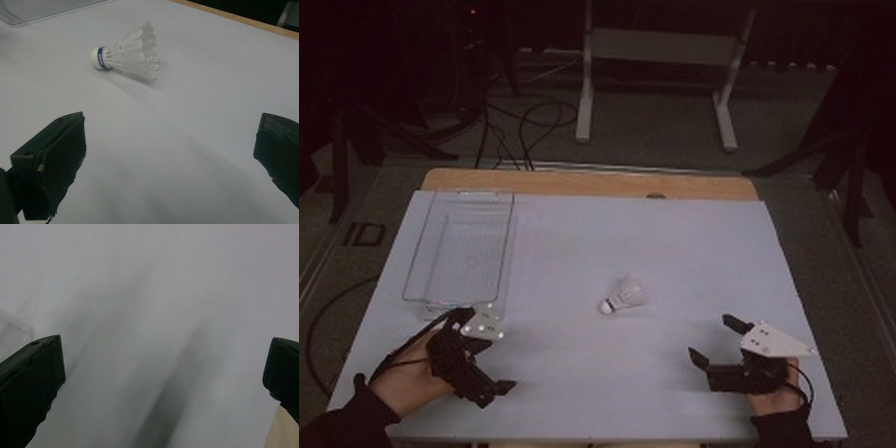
Distance of point x=16, y=235 from the lens?
6.9 in
Distance of point x=232, y=377 from the lens?
6.3 in
Distance of point x=21, y=332 from the lens?
6.2 in
Distance of point x=247, y=274 from the lens?
7.2 in
Distance of point x=187, y=299 from the lens?
6.8 in
Distance of point x=199, y=364 from the lens?
6.3 in
